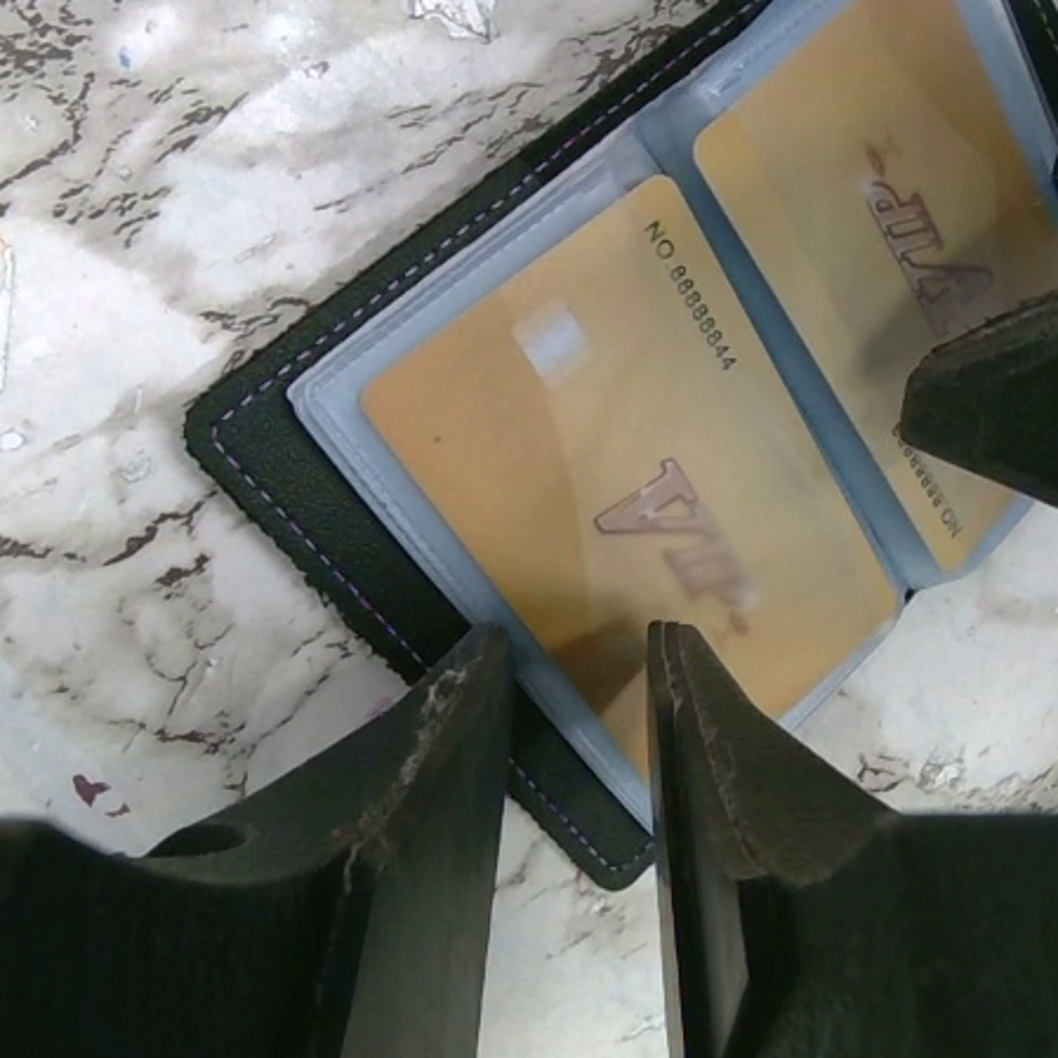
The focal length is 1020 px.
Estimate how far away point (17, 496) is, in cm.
12.3
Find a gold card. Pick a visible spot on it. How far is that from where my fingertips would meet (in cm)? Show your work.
Where the fingertips would meet: at (584, 645), depth ≈ 14.9 cm
Gold card: at (585, 420), depth ≈ 14.4 cm
Ahead = object depth - fingertip depth = 14.4 - 14.9 = -0.5 cm
Right of the fingertips ≈ 0.0 cm
Down from the fingertips ≈ -3.2 cm
Distance = √(ahead² + right² + down²) = √((-0.5)² + 0.0² + (-3.2)²) = 3.2 cm
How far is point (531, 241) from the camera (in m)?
0.136
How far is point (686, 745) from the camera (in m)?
0.097
